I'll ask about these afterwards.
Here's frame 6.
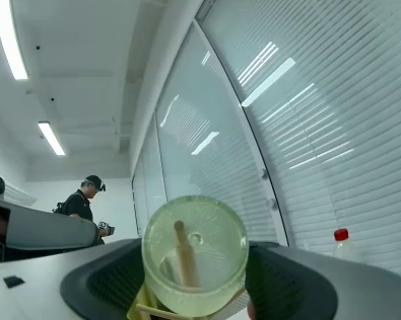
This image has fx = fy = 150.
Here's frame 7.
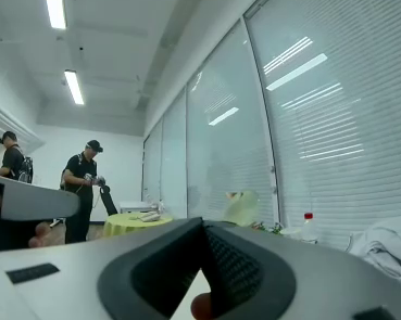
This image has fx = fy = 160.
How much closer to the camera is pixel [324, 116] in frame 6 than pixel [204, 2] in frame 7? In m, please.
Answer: 1.150
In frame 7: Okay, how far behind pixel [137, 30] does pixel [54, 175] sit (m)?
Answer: 1.545
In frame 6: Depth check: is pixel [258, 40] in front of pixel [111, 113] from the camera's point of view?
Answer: yes
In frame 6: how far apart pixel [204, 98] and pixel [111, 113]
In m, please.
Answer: 2.973
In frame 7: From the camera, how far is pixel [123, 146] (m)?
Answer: 4.524
